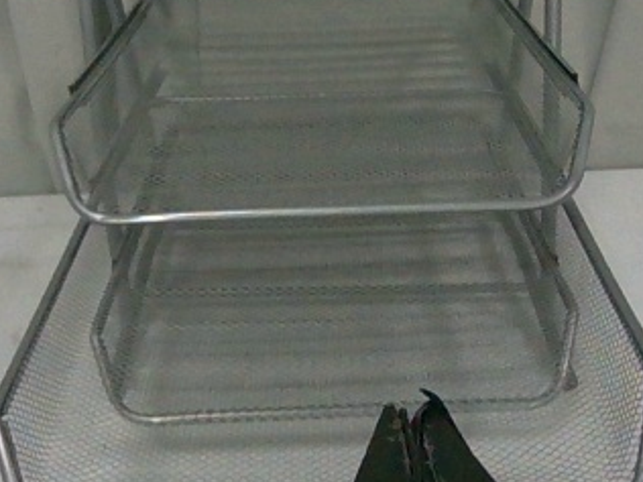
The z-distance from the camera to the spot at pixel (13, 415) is 327 millimetres.
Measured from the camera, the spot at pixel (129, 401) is 495 millimetres away.
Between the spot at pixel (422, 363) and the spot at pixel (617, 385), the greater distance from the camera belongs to the spot at pixel (422, 363).
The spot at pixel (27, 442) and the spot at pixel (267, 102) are 426 millimetres apart.
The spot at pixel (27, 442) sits 329 millimetres from the camera.
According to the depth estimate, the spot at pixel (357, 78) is 694 millimetres from the camera.
